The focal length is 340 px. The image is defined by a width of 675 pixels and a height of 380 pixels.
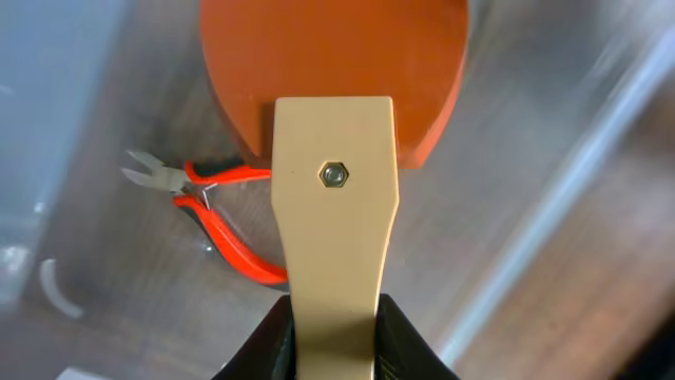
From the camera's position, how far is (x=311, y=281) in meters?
0.078

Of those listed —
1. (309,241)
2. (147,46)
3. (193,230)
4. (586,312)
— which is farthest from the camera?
(586,312)

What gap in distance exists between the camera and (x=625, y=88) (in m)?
0.198

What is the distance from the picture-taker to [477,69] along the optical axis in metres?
0.187

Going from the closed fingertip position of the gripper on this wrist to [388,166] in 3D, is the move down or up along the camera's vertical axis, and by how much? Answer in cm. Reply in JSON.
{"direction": "up", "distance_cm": 3.9}

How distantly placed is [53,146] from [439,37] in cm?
19.9

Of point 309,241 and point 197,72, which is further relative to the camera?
point 197,72

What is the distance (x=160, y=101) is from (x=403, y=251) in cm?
16.1

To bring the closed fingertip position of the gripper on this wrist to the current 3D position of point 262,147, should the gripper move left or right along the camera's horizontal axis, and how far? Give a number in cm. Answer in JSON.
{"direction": "left", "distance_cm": 1.8}

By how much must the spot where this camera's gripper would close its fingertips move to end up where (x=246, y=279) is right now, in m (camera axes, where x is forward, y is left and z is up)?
(0.114, 0.056, -0.020)

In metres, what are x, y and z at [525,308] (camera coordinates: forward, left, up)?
(0.235, -0.129, -0.081)

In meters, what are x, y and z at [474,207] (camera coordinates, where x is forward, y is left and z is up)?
(0.210, -0.083, -0.010)

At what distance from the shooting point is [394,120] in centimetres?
8.5

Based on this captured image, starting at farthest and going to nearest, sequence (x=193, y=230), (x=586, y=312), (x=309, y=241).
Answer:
1. (x=586, y=312)
2. (x=193, y=230)
3. (x=309, y=241)

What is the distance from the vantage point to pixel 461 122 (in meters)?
0.195

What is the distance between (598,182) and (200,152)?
9.46 inches

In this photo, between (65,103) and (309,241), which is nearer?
(309,241)

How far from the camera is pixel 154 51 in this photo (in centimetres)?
17.0

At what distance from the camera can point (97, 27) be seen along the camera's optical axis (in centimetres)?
16.5

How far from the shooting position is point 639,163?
0.212 m

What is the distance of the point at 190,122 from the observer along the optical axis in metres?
0.181

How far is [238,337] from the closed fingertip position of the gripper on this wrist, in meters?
0.152

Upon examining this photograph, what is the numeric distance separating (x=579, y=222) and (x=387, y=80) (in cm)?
20.2

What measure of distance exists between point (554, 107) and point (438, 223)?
0.310 ft

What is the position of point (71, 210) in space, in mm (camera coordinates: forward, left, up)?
(188, 149, -11)

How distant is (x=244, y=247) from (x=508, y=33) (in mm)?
190
